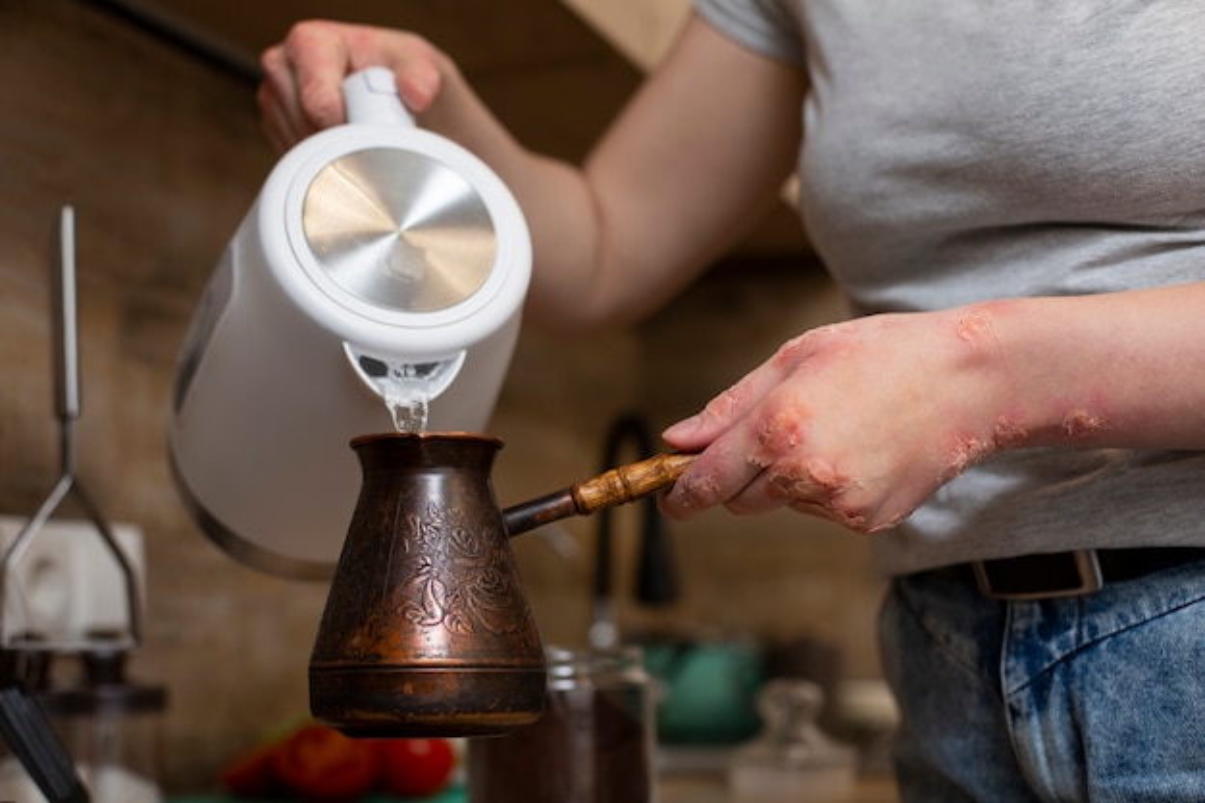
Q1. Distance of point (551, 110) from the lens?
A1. Around 1.86 m.

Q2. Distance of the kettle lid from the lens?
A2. Around 0.98 m.

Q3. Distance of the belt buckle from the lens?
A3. Around 1.00 m.

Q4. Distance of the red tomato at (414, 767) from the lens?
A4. Around 1.59 m.

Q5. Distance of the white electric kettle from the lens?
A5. Around 0.95 m.

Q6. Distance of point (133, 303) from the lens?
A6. Around 1.62 m.

